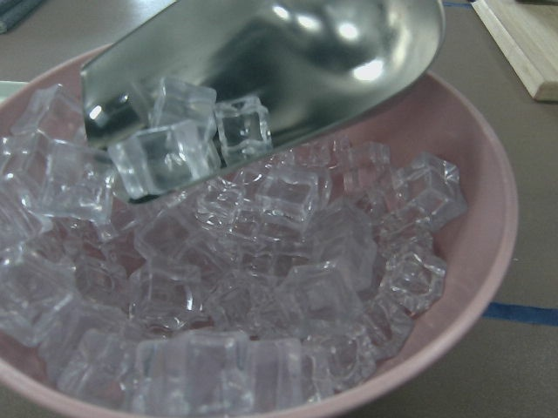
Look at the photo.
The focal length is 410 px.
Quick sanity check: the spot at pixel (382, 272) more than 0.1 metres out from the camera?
yes
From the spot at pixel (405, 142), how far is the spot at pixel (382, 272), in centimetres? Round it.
7 centimetres
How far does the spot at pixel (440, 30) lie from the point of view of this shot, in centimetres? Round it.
16 centimetres
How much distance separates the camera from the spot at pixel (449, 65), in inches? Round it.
15 inches
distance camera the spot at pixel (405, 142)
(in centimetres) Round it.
21 centimetres
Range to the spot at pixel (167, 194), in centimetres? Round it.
16 centimetres
